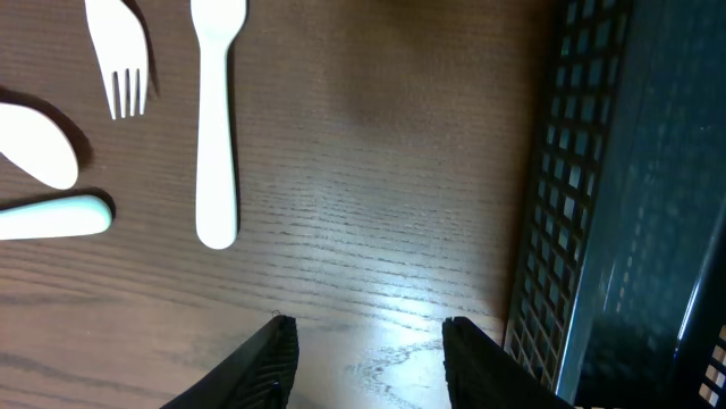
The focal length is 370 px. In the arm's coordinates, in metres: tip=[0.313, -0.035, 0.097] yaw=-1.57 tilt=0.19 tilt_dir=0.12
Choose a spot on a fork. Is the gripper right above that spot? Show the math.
Fork: pixel (119, 46)
Going straight down, the gripper lands at: (369, 214)
Offset right in the picture ≈ -0.122 m
Offset up in the picture ≈ 0.085 m
Picture right, in the arm's axes = (cos(yaw), sin(yaw)) = (cos(-1.57), sin(-1.57)) = (0.001, -1.000)
Picture up, in the arm's axes = (-sin(yaw), cos(yaw)) = (1.000, 0.001)
Move = offset right · picture right + offset up · picture up = -0.122 · (0.001, -1.000) + 0.085 · (1.000, 0.001) = (0.085, 0.122) m
Goal = tip + move = (0.313, -0.035) + (0.085, 0.122) = (0.398, 0.087) m
Distance to move = √(0.085² + 0.122²) = 0.149 m
Lined up (within 0.02 m)? 0.149 ≥ 0.02, so no
